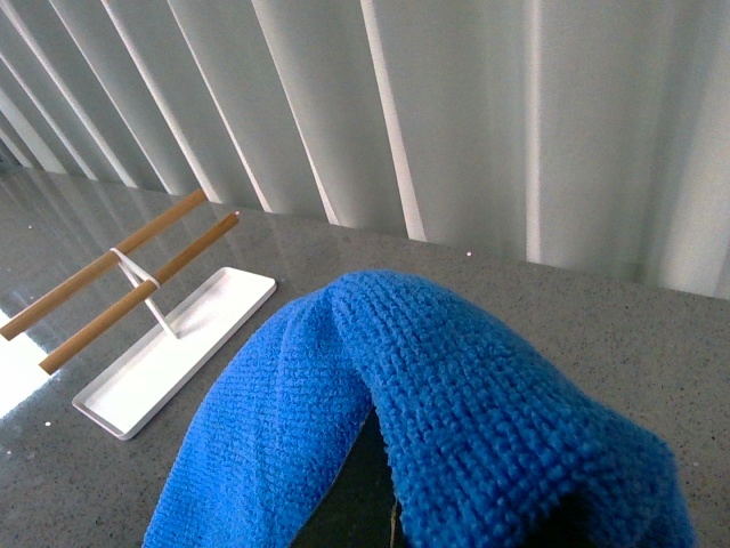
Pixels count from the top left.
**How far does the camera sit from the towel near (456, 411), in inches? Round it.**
Approx. 3 in.

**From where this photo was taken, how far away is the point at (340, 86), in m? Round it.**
Approx. 0.55 m.

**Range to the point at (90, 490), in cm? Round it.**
Approx. 42 cm.

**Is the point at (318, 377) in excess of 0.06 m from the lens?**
Yes.

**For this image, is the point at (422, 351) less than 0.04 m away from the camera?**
No.

